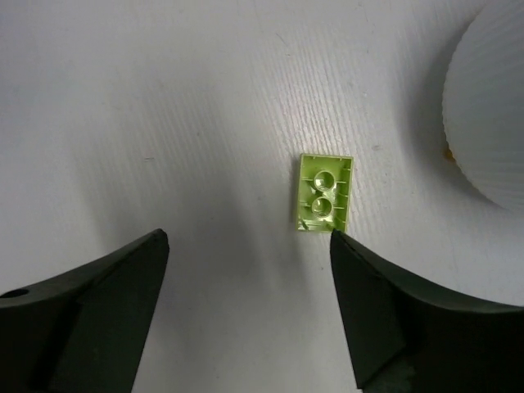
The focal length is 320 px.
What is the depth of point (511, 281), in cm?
22.2
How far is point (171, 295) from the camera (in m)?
0.225
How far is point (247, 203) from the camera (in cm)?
21.6
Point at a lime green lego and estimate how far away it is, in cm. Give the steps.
Location: (324, 182)
Endpoints: (321, 232), (327, 155)
Size in pixels = sqrt((327 - 321)^2 + (232 - 155)^2) = 77 px
Physical size ≈ 4.7 cm
Depth = focal length * physical size / size in pixels = 320 * 4.7 / 77 = 19.5 cm
